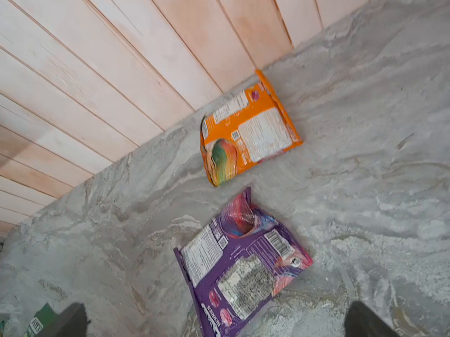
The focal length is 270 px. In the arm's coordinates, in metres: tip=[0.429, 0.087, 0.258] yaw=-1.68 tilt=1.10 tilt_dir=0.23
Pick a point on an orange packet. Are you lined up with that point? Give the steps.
Orange packet: at (248, 131)
Spot straight below the gripper: (345, 326)
Offset right in the image ~ -0.072 m
Offset up in the image ~ 0.233 m
Image right, in the arm's axes = (cos(yaw), sin(yaw)) = (cos(-1.68), sin(-1.68)) = (-0.109, -0.994)
Image up, in the arm's axes = (-sin(yaw), cos(yaw)) = (0.994, -0.109)
Move = offset right * image right + offset up * image up = -0.072 * (-0.109, -0.994) + 0.233 * (0.994, -0.109) = (0.239, 0.046) m
Goal = tip + move = (0.429, 0.087) + (0.239, 0.046) = (0.668, 0.133) m
Distance to move = sqrt(0.239**2 + 0.046**2) = 0.243 m
Lined up (within 0.02 m)? 0.243 >= 0.02, so no
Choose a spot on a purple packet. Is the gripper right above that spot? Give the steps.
Purple packet: at (242, 259)
Spot straight below the gripper: (345, 326)
Offset right in the image ~ -0.093 m
Offset up in the image ~ 0.066 m
Image right, in the arm's axes = (cos(yaw), sin(yaw)) = (cos(-1.68), sin(-1.68)) = (-0.109, -0.994)
Image up, in the arm's axes = (-sin(yaw), cos(yaw)) = (0.994, -0.109)
Move = offset right * image right + offset up * image up = -0.093 * (-0.109, -0.994) + 0.066 * (0.994, -0.109) = (0.076, 0.085) m
Goal = tip + move = (0.429, 0.087) + (0.076, 0.085) = (0.505, 0.172) m
Distance to move = sqrt(0.076**2 + 0.085**2) = 0.114 m
Lined up (within 0.02 m)? 0.114 >= 0.02, so no
